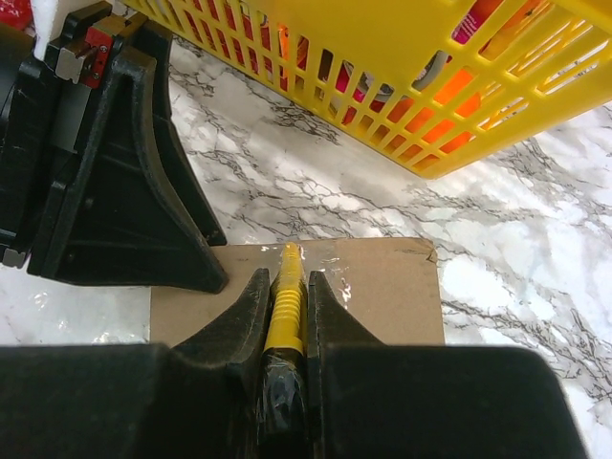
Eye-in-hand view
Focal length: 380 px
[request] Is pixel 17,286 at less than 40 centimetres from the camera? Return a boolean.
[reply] True
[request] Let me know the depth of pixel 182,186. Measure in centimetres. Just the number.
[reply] 20.0
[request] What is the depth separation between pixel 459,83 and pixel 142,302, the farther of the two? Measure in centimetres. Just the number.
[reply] 9.2
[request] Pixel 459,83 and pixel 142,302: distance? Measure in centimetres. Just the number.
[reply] 27.4
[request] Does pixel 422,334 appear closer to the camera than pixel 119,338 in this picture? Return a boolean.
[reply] True
